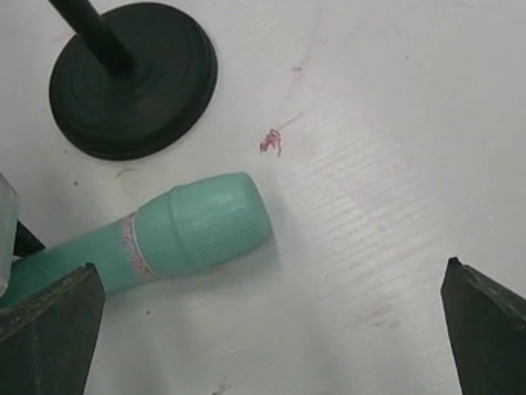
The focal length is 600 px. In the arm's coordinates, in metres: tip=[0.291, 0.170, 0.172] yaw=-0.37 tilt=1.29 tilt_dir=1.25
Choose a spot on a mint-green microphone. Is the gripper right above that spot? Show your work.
Mint-green microphone: at (208, 221)
Going straight down, the gripper lands at: (344, 371)
Offset right in the image ≈ -0.058 m
Offset up in the image ≈ 0.067 m
Image right, in the arm's axes = (cos(yaw), sin(yaw)) = (cos(-0.37), sin(-0.37)) = (0.932, -0.362)
Image up, in the arm's axes = (-sin(yaw), cos(yaw)) = (0.362, 0.932)
Move = offset right · image right + offset up · image up = -0.058 · (0.932, -0.362) + 0.067 · (0.362, 0.932) = (-0.030, 0.083) m
Goal = tip + move = (0.291, 0.170) + (-0.030, 0.083) = (0.261, 0.253) m
Distance to move = √((-0.030)² + 0.083²) = 0.088 m
Lined up (within 0.02 m)? 0.088 ≥ 0.02, so no
